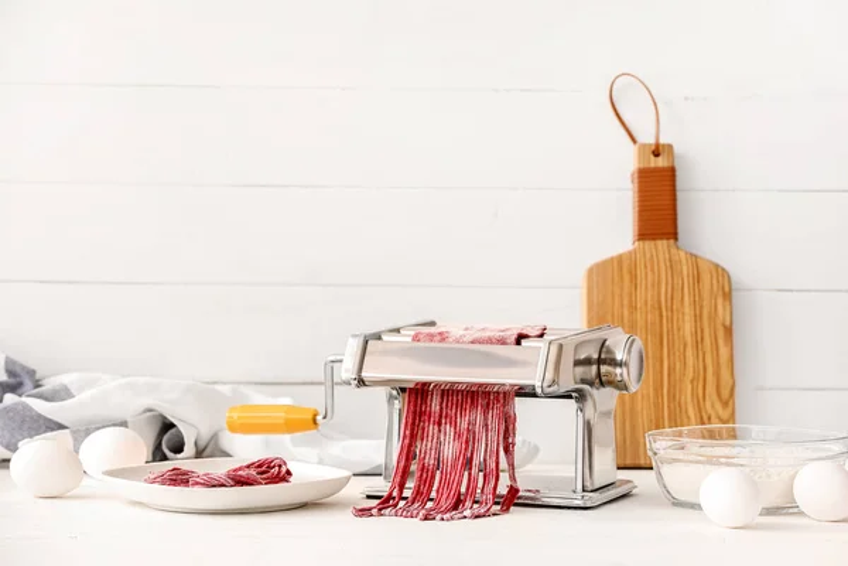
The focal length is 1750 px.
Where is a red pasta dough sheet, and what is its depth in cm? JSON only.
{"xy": [455, 440], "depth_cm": 129.9}
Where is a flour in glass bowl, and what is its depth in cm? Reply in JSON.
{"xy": [745, 457], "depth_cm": 129.0}
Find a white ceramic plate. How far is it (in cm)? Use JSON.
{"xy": [228, 495], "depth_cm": 124.6}
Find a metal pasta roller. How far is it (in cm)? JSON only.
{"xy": [488, 364], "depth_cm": 126.7}
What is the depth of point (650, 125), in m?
1.685
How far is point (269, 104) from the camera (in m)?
1.709
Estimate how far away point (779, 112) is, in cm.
168.6
